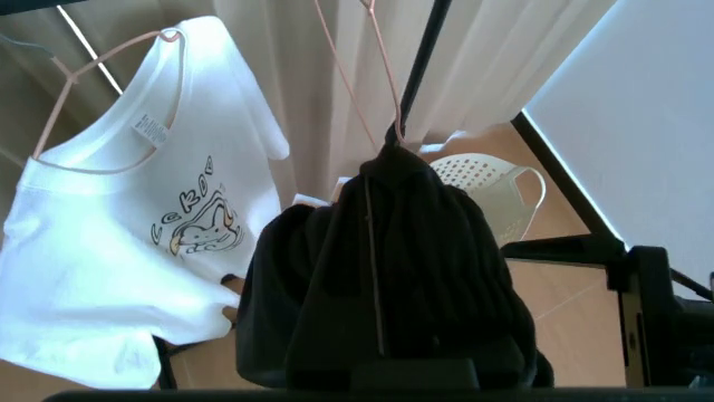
(1) In three-dimensional space, how far apart are the point at [594, 313] and the point at [517, 154]?
Solution: 0.73 metres
(2) camera to the point at [586, 25] longer than camera to the point at [74, 156]? Return a boolean.
Solution: true
(3) Can you estimate how far the point at [586, 25] is from the point at [98, 327]?
Solution: 1.51 metres
(4) Could you check which is nearer to the camera, the point at [98, 327] or the point at [594, 313]?
Solution: the point at [98, 327]
